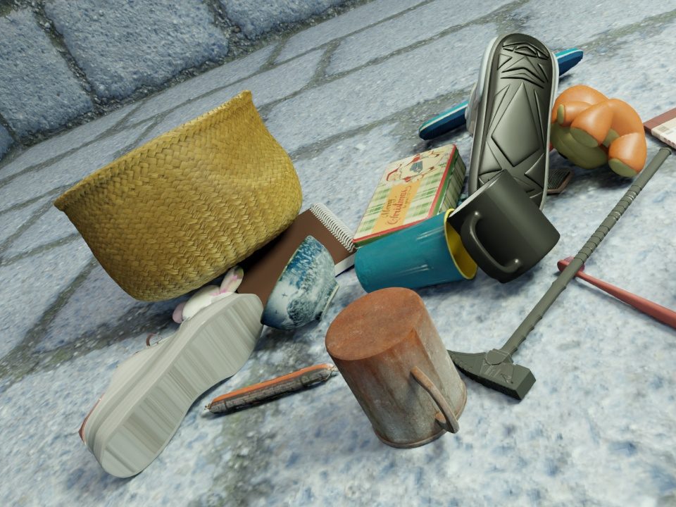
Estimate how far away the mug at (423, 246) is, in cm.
71.6
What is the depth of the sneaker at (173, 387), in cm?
70.0
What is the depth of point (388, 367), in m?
0.483
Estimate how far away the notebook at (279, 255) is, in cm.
89.7
